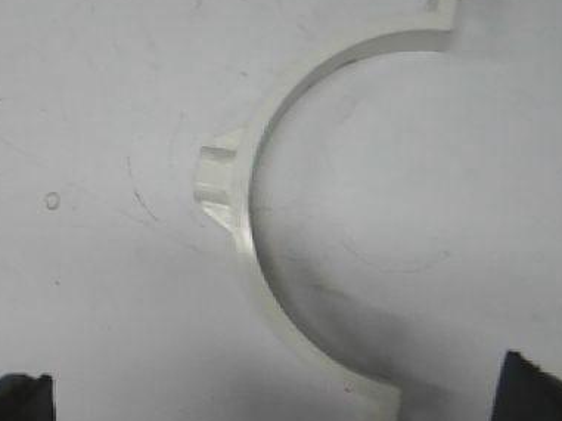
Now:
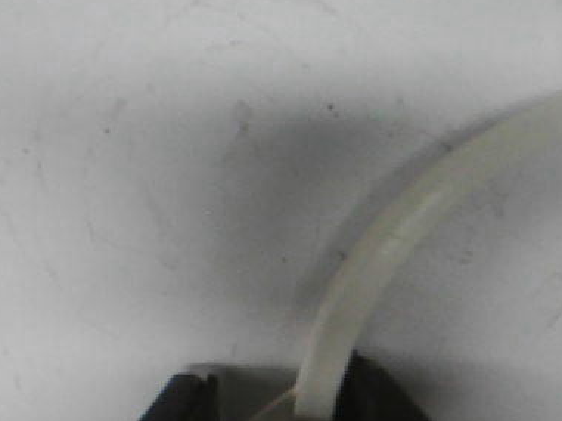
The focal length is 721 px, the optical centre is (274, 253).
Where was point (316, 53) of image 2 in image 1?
out of view
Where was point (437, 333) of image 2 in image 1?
[283, 115]
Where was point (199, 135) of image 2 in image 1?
[177, 2]
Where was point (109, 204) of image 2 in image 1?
[127, 31]
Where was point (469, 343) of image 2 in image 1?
[299, 122]
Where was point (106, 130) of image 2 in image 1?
out of view
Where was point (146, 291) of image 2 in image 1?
[140, 77]
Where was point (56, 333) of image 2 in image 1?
[90, 92]
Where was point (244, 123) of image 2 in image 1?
out of view
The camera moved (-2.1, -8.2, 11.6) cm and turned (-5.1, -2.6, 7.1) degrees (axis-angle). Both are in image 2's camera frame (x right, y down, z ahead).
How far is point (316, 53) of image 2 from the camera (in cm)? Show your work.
In image 1: out of view, so can't triangulate
Depth by eye ≈ 12.2 cm
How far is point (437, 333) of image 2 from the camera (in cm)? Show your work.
In image 1: (283, 115)
Lens distortion: small
With the camera's turn undone = (283, 115) rotated by (5.1, 2.6, -7.1) degrees = (295, 45)
Disparity in y = 45 - 333 = -288 px
Pixels from centre = 45 - 253 = -208 px
Depth = (focal length · move down - pixels from centre · move ahead) / disparity = (721 · (-8.2) - (-208) · 11.6) / (-288) = (-5912.2 - (-2412.8)) / (-288) = -3499.4 / (-288) = 12.2 cm
